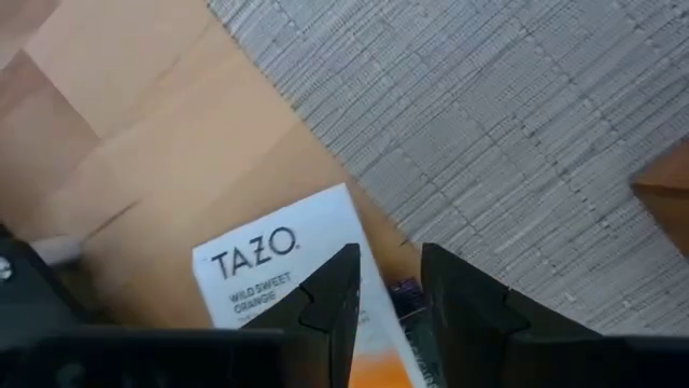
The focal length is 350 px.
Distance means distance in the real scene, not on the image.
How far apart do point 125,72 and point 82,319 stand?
92 mm

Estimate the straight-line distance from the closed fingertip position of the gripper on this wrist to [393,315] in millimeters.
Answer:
30

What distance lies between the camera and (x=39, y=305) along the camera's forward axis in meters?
0.119

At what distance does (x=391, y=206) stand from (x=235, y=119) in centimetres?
6.6

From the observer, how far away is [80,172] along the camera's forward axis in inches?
5.51

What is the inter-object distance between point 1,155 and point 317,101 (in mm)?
134

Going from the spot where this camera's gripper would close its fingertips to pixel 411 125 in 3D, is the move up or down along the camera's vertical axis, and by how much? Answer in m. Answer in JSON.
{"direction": "up", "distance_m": 0.044}

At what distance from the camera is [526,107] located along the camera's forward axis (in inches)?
4.64

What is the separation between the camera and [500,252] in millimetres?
125

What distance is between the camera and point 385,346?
128 millimetres

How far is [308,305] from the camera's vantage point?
2.53 inches

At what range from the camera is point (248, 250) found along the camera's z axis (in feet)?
0.420

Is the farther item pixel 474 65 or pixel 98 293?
pixel 98 293

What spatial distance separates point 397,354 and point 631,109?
116 mm

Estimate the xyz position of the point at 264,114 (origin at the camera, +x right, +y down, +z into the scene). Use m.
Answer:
(-0.031, -0.031, 0.129)

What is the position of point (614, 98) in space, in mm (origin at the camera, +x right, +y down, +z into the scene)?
(89, -33, 114)

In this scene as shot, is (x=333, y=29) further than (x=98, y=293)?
No

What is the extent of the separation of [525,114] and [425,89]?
0.115 ft

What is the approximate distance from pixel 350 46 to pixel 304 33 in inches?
0.68

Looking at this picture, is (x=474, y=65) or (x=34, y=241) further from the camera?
(x=34, y=241)

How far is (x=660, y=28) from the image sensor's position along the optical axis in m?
0.111

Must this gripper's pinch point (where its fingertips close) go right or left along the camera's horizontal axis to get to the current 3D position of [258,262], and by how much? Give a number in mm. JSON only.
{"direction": "left", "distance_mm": 42}

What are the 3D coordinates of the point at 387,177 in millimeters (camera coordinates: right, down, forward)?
(14, -7, 126)

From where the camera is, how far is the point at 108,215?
14.1 centimetres

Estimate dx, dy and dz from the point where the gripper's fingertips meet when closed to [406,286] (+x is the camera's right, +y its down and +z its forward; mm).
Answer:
(11, 13, 18)
